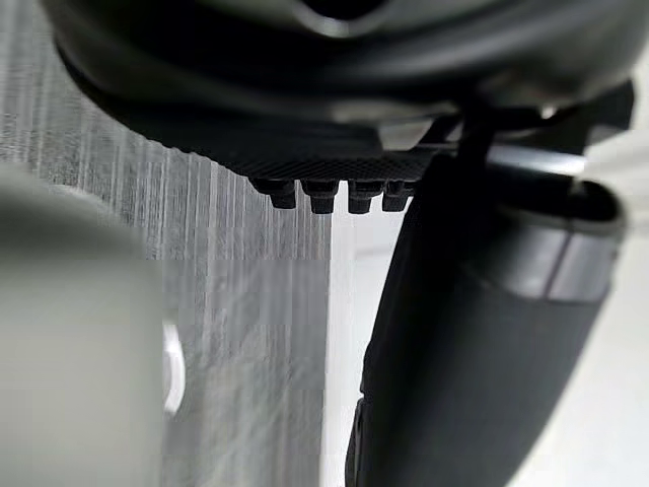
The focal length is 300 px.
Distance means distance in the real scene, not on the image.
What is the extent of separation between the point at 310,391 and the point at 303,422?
6.8 centimetres

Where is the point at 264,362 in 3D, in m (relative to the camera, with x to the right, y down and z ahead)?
(-0.155, 0.221, 0.640)

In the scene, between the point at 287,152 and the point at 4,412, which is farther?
the point at 4,412

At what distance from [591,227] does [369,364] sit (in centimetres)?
4.5

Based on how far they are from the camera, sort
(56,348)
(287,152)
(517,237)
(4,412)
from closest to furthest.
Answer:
(517,237) → (287,152) → (4,412) → (56,348)

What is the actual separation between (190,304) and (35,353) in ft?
1.550

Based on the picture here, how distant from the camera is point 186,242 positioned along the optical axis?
1.873ft

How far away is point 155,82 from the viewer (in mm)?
48

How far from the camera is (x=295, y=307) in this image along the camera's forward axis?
68.6 cm

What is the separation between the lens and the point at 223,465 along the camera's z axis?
585 mm

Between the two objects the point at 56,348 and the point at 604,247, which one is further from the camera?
the point at 56,348

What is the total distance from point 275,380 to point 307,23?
2.265ft

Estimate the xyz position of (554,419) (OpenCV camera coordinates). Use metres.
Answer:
(0.239, 0.179, 0.333)

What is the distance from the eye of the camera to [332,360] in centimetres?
71.7

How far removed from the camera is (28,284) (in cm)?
14.2

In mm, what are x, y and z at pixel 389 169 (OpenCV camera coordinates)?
(12, -20, 69)

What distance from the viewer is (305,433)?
2.243 feet

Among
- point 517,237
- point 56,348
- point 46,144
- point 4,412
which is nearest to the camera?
point 517,237

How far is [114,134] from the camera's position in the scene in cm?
52.0

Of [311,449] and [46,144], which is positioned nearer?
[46,144]

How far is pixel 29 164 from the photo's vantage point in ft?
1.522

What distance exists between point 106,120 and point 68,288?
477 mm

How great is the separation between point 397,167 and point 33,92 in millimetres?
681
